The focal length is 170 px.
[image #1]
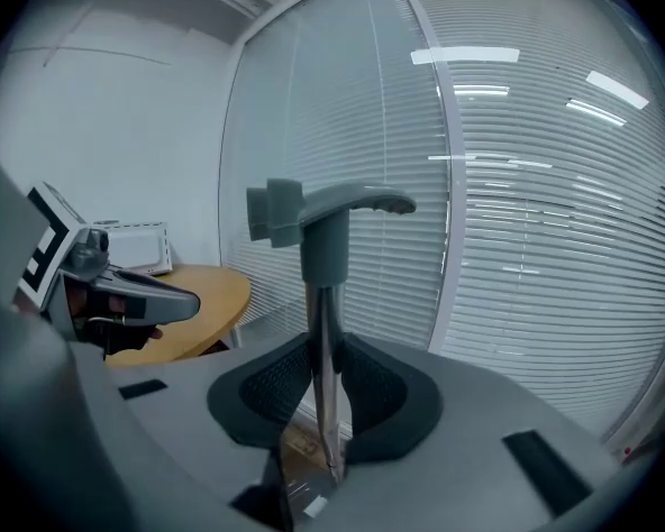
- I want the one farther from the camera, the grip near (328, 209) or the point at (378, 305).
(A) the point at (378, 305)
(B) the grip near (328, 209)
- (A) the point at (378, 305)
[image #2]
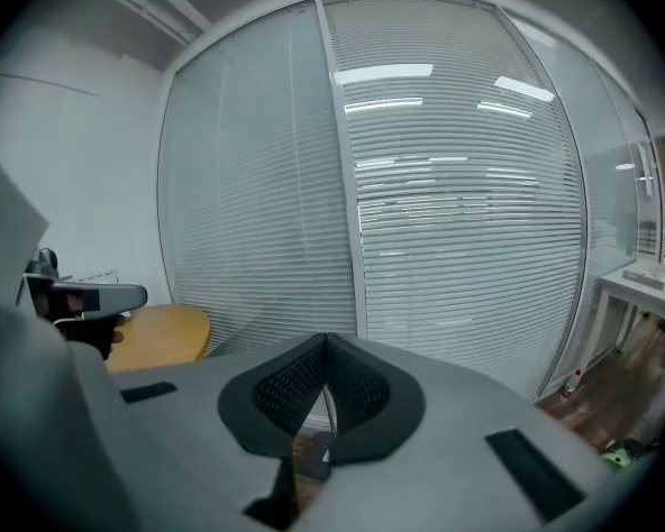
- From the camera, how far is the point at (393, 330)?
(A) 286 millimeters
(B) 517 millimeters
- (B) 517 millimeters
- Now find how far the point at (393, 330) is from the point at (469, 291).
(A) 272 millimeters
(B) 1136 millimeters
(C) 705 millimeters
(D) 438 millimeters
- (A) 272 millimeters
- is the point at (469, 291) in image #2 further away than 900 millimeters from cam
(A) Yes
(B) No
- (B) No
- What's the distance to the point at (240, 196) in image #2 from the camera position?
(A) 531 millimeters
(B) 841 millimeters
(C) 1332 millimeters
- (A) 531 millimeters
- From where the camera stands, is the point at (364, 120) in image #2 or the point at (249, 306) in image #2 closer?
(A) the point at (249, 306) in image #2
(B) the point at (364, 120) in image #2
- (B) the point at (364, 120) in image #2
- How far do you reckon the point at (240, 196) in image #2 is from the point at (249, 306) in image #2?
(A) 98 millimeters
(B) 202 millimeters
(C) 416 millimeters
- (C) 416 millimeters
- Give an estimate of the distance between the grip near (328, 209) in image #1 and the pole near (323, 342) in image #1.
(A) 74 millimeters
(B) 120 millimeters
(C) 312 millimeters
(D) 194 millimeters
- (A) 74 millimeters
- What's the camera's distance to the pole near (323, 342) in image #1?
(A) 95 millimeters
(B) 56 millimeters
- (A) 95 millimeters
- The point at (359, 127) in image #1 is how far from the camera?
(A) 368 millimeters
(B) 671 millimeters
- (A) 368 millimeters
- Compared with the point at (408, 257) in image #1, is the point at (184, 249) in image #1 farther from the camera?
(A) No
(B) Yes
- (B) Yes
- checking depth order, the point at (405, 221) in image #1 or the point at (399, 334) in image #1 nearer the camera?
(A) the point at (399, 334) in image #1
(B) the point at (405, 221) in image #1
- (B) the point at (405, 221) in image #1
